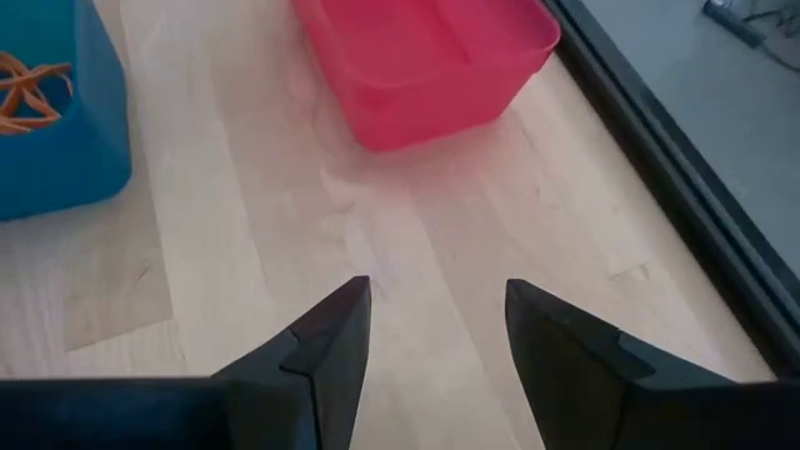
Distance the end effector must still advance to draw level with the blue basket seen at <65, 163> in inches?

4 inches

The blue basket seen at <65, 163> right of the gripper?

nope

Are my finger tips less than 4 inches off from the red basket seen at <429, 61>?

nope

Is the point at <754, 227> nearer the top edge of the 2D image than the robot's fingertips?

yep

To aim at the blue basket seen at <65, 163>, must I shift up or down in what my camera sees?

up

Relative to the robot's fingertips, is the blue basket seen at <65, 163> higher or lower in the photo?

higher

